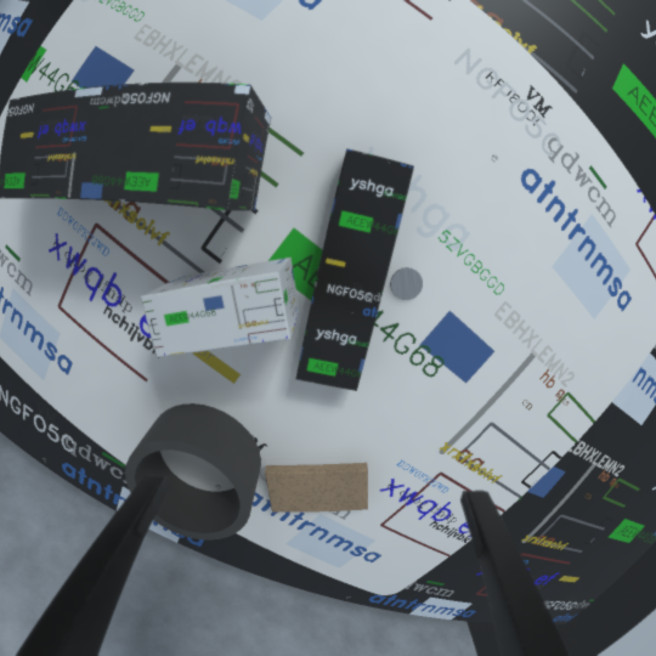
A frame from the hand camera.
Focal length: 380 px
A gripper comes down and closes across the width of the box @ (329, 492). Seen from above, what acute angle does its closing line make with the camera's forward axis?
2 deg.

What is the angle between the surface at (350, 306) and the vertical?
90 deg.

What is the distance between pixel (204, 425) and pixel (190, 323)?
8.7 centimetres.

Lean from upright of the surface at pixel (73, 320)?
90 deg.

